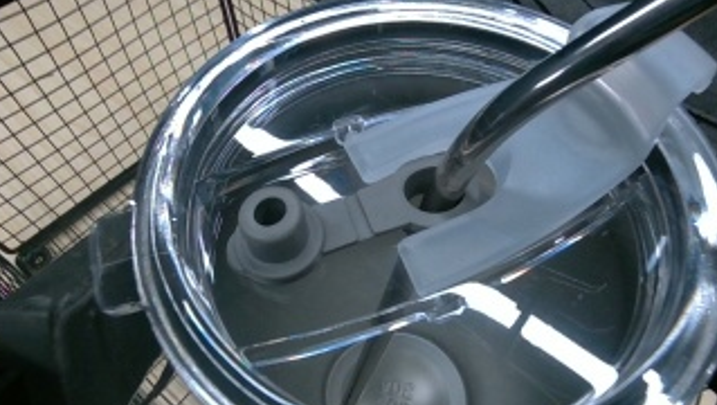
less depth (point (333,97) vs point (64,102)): point (333,97)
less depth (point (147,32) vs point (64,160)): point (64,160)
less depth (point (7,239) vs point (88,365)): point (88,365)
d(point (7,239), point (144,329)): 31.4 centimetres
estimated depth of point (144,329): 7.4 centimetres
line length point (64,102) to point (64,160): 6.2 centimetres
